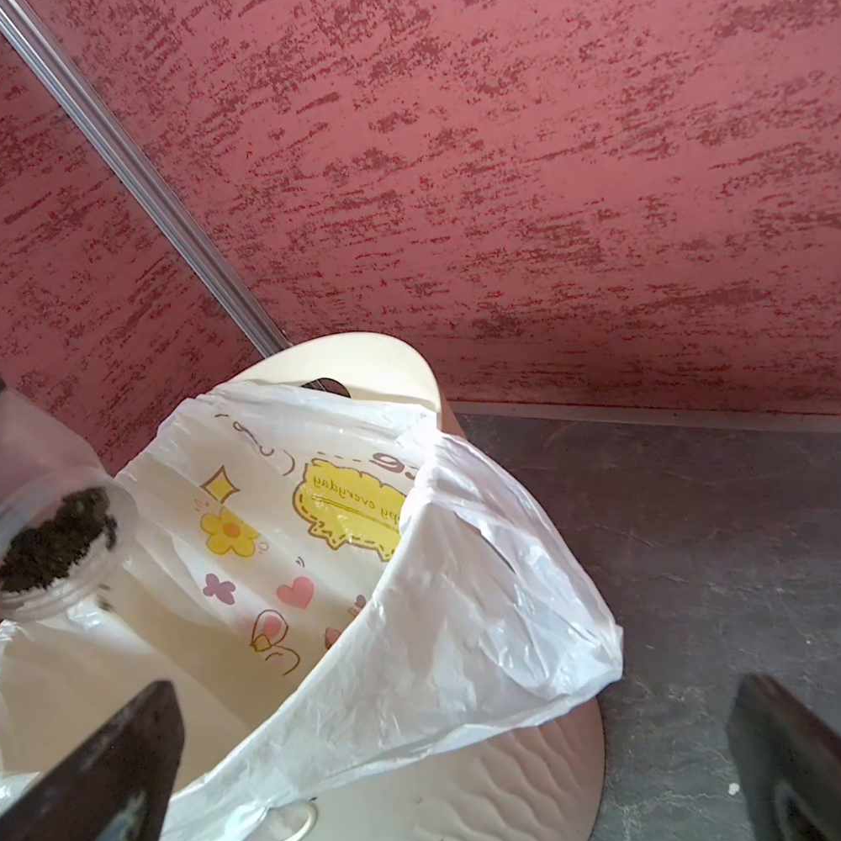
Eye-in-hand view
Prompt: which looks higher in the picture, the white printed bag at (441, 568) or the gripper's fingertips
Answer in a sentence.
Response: In the picture, the white printed bag at (441, 568) appears higher than the gripper's fingertips.

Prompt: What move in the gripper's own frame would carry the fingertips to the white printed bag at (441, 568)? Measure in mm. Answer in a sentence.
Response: It's 5 millimetres to the left, 57 millimetres down and 96 millimetres forward in the gripper's frame.

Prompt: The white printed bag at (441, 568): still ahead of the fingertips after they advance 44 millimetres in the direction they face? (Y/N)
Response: Y

